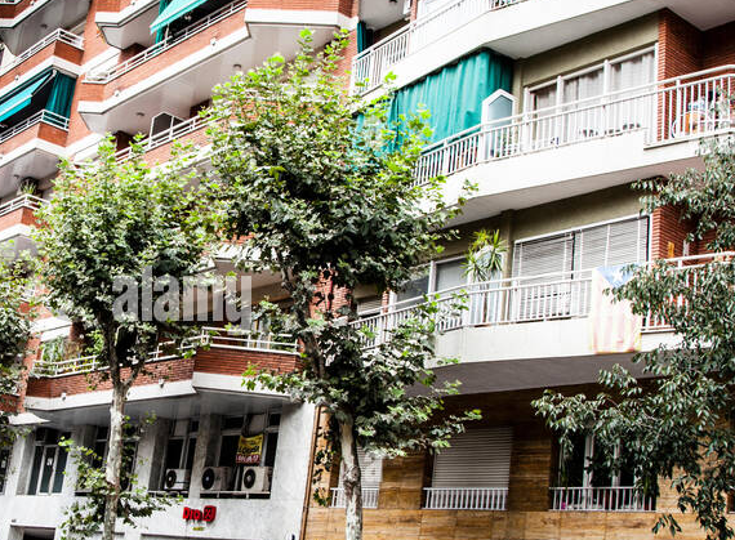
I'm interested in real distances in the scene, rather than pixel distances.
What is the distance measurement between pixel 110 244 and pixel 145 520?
9061 millimetres

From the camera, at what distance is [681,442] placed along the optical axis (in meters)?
11.7

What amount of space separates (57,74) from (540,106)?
19918 mm

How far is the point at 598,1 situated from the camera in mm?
17624

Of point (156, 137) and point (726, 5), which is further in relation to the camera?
point (156, 137)

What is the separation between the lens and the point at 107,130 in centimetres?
3000

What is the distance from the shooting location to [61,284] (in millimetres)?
19879

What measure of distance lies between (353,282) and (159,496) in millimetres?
8789

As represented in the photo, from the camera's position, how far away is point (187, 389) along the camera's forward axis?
22292mm

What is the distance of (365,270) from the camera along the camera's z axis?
15587 mm

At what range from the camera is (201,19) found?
2878cm

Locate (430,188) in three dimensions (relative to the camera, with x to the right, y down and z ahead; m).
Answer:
(1.06, -1.48, 18.28)

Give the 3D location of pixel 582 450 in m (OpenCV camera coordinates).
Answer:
(3.73, 3.27, 17.59)

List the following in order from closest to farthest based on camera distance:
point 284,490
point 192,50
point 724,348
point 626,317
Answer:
point 724,348 < point 626,317 < point 284,490 < point 192,50

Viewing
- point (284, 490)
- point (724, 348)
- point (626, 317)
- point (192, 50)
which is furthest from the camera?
point (192, 50)

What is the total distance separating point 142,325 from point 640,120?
10528 mm

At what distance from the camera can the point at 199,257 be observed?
20.4 meters

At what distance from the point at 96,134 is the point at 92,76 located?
6.14 ft

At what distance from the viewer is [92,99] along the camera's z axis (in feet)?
96.1

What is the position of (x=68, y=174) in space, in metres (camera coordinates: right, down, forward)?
(-7.03, -2.29, 21.48)

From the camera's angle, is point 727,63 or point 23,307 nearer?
point 727,63

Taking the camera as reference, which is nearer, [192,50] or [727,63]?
[727,63]

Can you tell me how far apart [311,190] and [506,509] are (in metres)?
6.99
